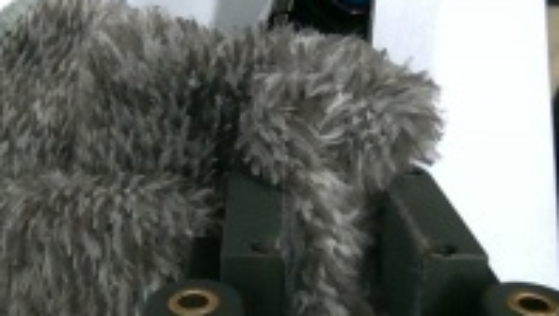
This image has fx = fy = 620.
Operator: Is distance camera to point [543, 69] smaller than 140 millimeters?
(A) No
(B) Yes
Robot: A
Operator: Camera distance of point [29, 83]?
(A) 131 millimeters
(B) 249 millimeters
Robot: A
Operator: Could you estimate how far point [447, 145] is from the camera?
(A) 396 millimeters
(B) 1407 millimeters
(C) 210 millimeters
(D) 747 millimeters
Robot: C
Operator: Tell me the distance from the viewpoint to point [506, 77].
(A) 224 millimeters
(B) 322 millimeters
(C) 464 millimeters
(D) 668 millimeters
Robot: A
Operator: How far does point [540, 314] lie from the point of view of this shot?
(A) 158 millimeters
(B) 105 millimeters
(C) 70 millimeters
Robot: C
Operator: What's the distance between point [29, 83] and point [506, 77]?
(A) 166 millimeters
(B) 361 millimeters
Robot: A
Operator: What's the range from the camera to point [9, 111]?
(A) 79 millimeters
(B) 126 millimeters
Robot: B
